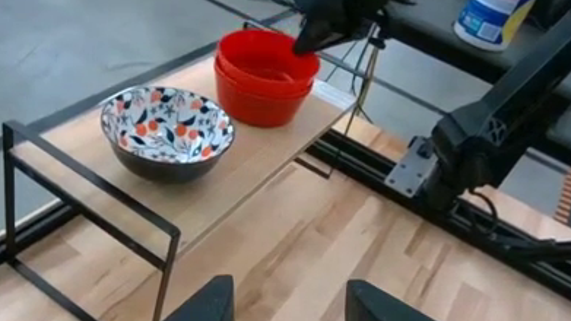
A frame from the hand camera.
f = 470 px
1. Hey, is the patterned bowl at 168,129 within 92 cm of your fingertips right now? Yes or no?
yes
